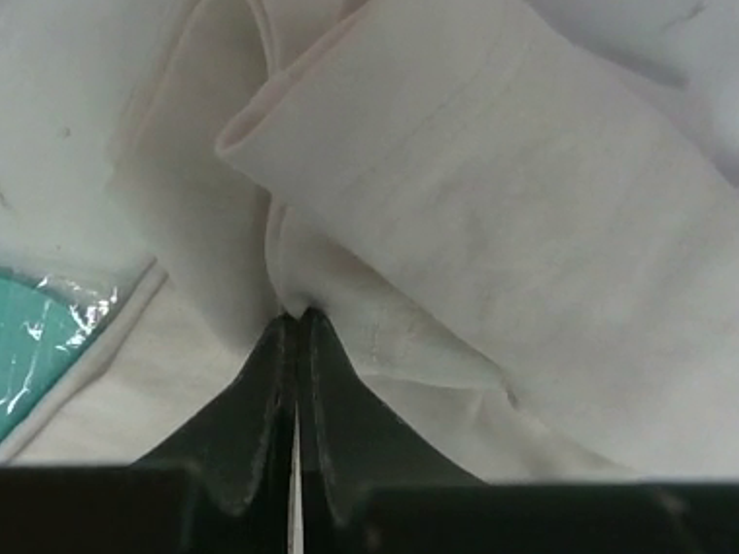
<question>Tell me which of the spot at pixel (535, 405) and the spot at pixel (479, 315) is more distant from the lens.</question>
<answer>The spot at pixel (535, 405)</answer>
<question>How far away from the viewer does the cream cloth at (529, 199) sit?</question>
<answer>0.130 m</answer>
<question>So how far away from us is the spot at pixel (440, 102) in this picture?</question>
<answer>0.116 m</answer>
